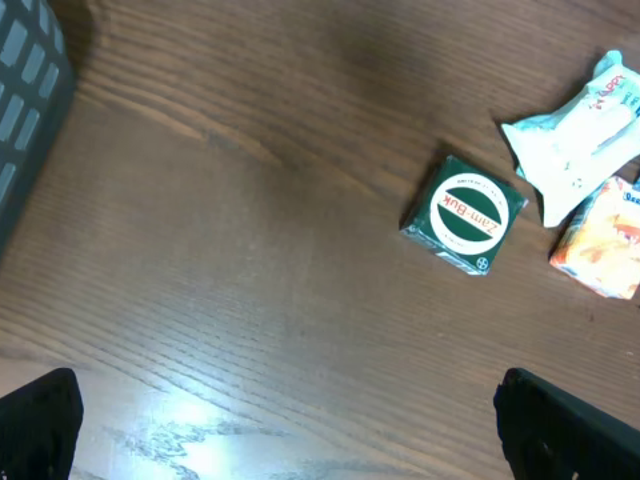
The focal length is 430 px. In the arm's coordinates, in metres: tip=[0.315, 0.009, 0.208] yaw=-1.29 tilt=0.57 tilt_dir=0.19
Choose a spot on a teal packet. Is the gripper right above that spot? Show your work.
Teal packet: pixel (460, 220)
Spot straight below the gripper: (264, 320)
Offset right in the picture ≈ 0.133 m
Offset up in the picture ≈ 0.071 m
Picture right, in the arm's axes = (cos(yaw), sin(yaw)) = (cos(-1.29), sin(-1.29)) = (0.277, -0.961)
Picture up, in the arm's axes = (-sin(yaw), cos(yaw)) = (0.961, 0.277)
Move = offset right × picture right + offset up × picture up = 0.133 × (0.277, -0.961) + 0.071 × (0.961, 0.277) = (0.105, -0.108) m
Target = tip + move = (0.315, 0.009) + (0.105, -0.108) = (0.420, -0.099) m
Distance to move = √(0.105² + (-0.108)²) = 0.151 m
Lined up (within 0.02 m)? 0.151 ≥ 0.02, so no
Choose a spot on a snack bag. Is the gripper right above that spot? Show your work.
Snack bag: pixel (576, 144)
Spot straight below the gripper: (264, 320)
Offset right in the picture ≈ 0.216 m
Offset up in the picture ≈ 0.126 m
Picture right, in the arm's axes = (cos(yaw), sin(yaw)) = (cos(-1.29), sin(-1.29)) = (0.277, -0.961)
Picture up, in the arm's axes = (-sin(yaw), cos(yaw)) = (0.961, 0.277)
Move = offset right × picture right + offset up × picture up = 0.216 × (0.277, -0.961) + 0.126 × (0.961, 0.277) = (0.181, -0.173) m
Target = tip + move = (0.315, 0.009) + (0.181, -0.173) = (0.496, -0.164) m
Distance to move = √(0.181² + (-0.173)²) = 0.250 m
Lined up (within 0.02 m)? 0.250 ≥ 0.02, so no
